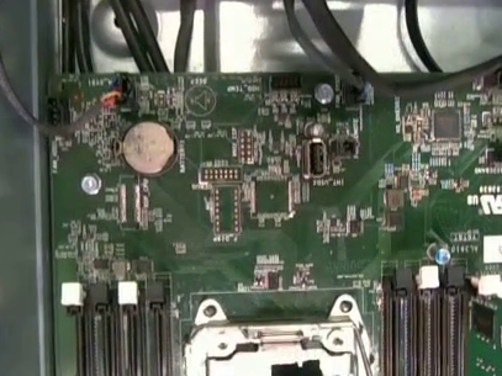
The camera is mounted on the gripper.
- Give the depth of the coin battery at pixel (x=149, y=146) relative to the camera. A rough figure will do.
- roughly 19 cm
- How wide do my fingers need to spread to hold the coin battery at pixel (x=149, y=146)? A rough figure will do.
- roughly 2 cm
